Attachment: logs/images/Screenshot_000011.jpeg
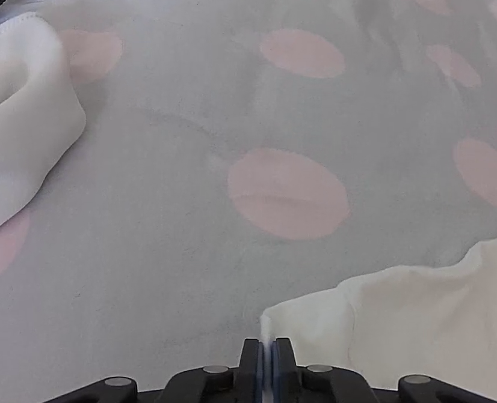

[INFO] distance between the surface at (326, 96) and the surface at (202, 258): 170 millimeters
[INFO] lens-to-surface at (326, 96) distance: 329 millimeters
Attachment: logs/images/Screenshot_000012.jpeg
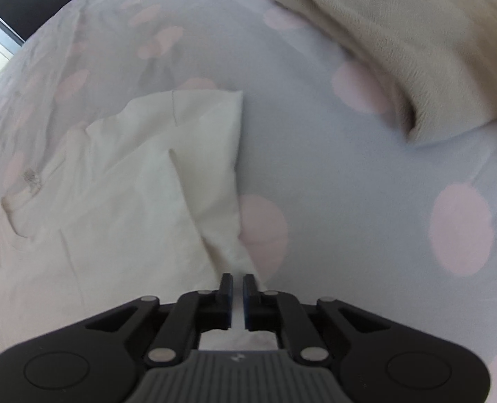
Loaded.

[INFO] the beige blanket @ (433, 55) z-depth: 148 millimeters
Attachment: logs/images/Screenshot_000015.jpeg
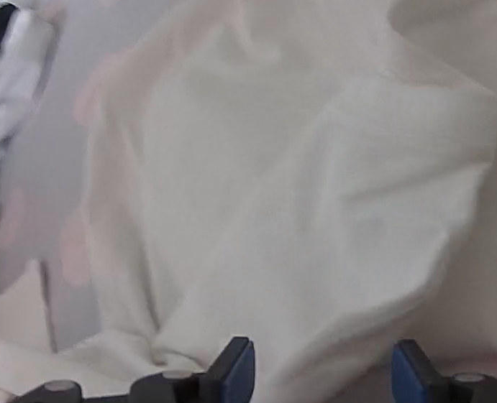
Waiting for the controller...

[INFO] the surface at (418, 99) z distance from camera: 199 millimeters
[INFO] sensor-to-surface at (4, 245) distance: 564 millimeters
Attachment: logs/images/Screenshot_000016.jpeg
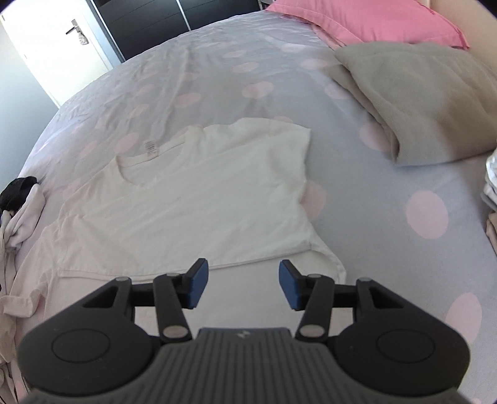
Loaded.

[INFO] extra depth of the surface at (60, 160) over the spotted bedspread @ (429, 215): 355 millimeters
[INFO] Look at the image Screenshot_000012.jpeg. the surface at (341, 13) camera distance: 175 millimeters
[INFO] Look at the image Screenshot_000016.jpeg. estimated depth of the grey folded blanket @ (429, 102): 260 millimeters
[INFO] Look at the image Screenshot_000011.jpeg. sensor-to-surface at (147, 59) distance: 308 millimeters
